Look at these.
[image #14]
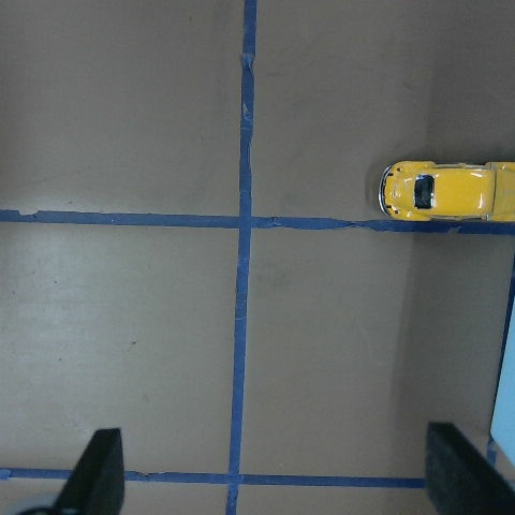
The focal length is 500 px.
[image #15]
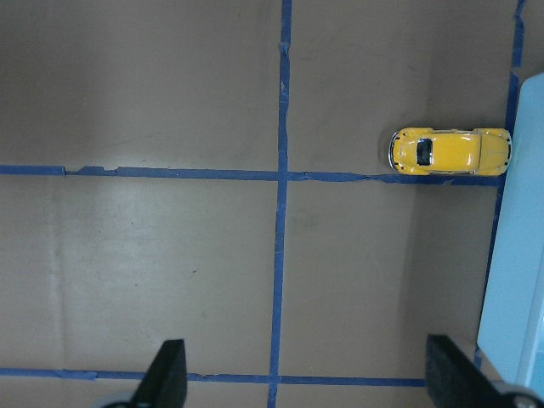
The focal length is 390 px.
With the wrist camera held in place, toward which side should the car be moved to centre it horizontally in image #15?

left

